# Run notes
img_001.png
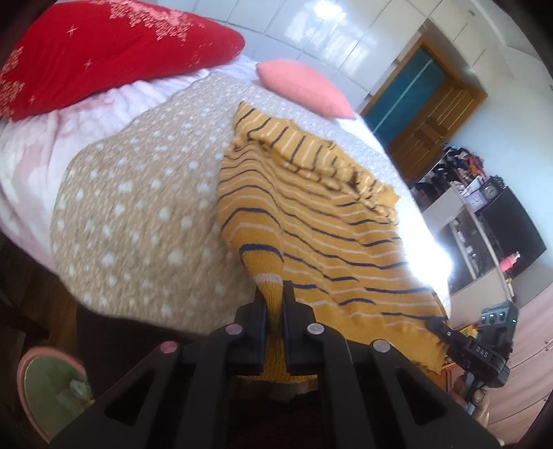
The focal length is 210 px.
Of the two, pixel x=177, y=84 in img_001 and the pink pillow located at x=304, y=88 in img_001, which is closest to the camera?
Pixel x=177, y=84 in img_001

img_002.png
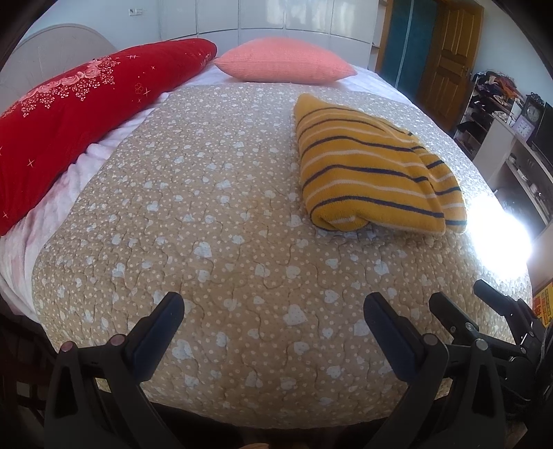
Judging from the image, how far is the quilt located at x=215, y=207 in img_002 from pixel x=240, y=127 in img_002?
About 0.200 m

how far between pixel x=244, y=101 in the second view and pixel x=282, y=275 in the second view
About 0.441 m

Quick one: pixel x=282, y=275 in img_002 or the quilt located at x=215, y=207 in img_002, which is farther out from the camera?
The quilt located at x=215, y=207 in img_002

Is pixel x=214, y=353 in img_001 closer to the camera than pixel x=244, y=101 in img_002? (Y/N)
Y

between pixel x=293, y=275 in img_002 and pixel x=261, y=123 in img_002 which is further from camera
Pixel x=261, y=123 in img_002

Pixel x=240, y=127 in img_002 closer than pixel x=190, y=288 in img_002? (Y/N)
N

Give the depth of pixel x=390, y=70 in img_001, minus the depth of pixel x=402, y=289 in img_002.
1.703 m

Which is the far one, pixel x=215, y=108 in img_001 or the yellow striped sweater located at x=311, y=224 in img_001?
Pixel x=215, y=108 in img_001

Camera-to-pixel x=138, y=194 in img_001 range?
About 0.200 m

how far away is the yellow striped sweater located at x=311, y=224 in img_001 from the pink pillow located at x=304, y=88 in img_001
About 0.613 m

